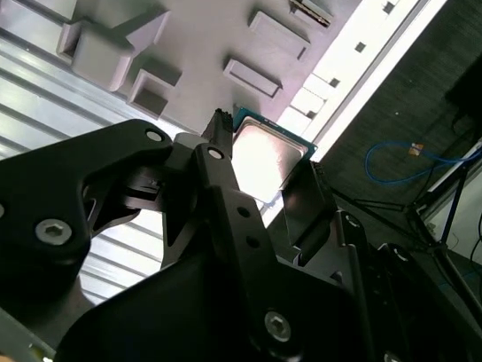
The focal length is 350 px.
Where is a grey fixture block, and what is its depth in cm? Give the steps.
Position in the image: (268, 27)
Opposite edges: (253, 19), (305, 52)
Apparent size = sqrt((305 - 253)^2 + (52 - 19)^2) = 62 px
Physical size ≈ 5.5 cm
Depth = focal length * physical size / apparent size = 350 * 5.5 / 62 = 31.0 cm
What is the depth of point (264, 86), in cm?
34.0
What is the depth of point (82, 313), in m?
0.07
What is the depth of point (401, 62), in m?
1.16
